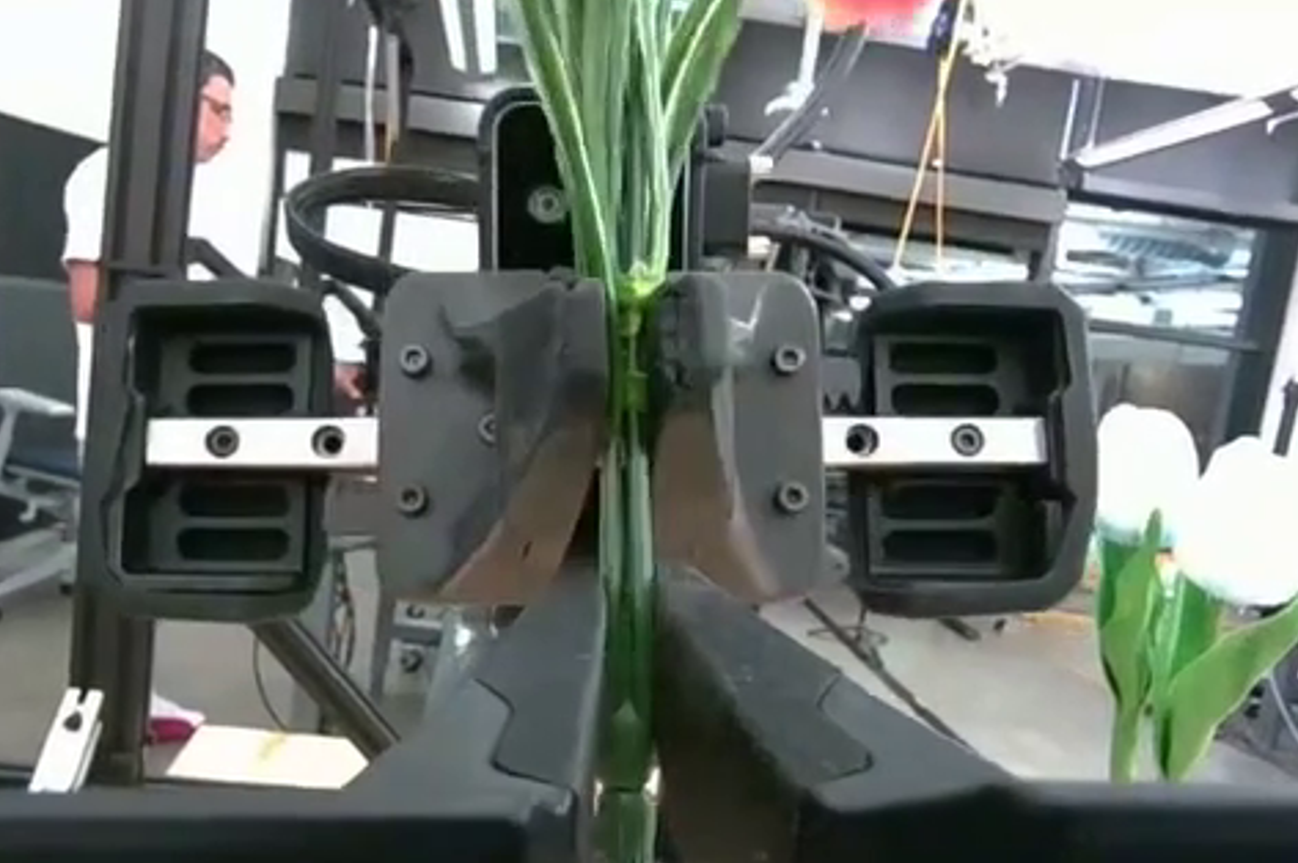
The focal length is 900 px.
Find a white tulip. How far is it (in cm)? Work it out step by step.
Location: (1255, 515)
Edges: (1221, 600), (1279, 457)
Apparent size = √((1279 - 1221)² + (600 - 457)²) = 154 px
True size ≈ 4.4 cm
Distance = focal length · true size / apparent size = 900 · 4.4 / 154 = 25.7 cm
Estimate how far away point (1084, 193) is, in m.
4.594
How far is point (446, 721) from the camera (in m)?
0.067
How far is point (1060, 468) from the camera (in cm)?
16.4
